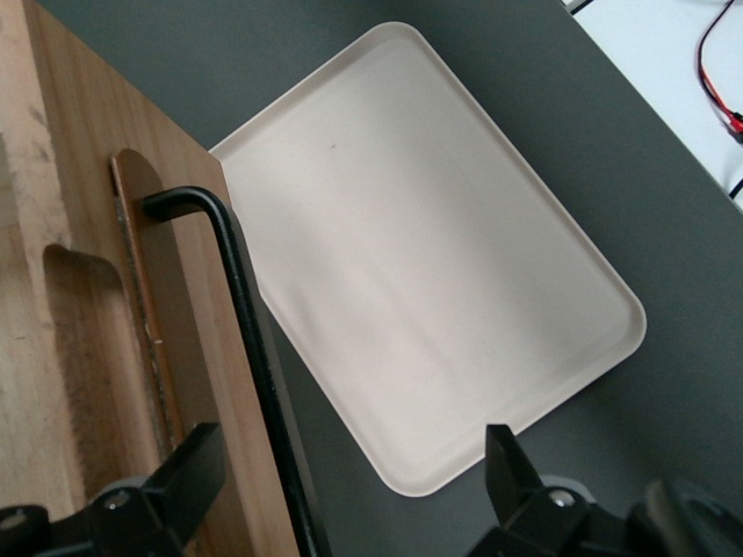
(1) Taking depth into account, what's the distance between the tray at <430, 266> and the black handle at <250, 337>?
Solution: 26.9 centimetres.
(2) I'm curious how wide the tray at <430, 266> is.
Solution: 27.5 centimetres.
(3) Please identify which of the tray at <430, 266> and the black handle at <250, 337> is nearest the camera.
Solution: The black handle.
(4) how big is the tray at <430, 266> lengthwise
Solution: 39.0 centimetres.
